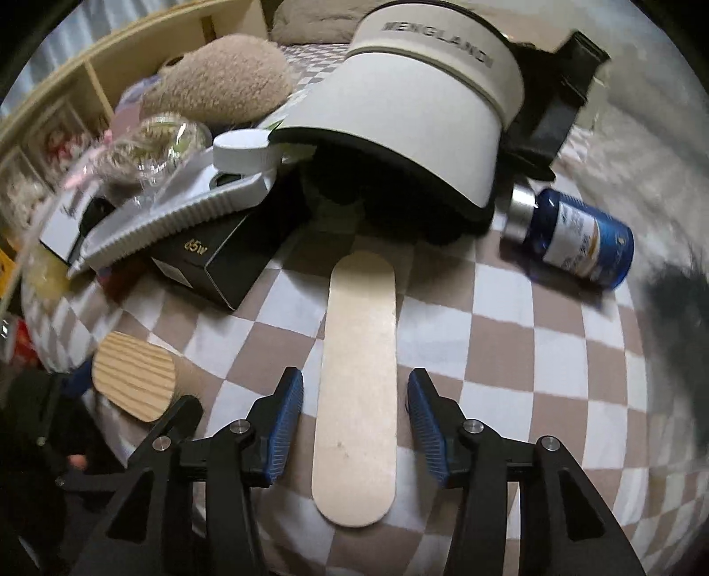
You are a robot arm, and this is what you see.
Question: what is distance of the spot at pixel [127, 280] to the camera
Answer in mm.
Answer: 188

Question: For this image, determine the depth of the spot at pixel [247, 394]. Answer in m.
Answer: 0.137

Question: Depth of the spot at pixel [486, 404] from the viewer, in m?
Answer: 0.124

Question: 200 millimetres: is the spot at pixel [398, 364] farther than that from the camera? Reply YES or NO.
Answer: NO

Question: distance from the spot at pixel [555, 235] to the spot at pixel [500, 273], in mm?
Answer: 46

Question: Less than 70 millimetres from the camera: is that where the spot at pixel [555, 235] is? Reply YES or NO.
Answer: NO

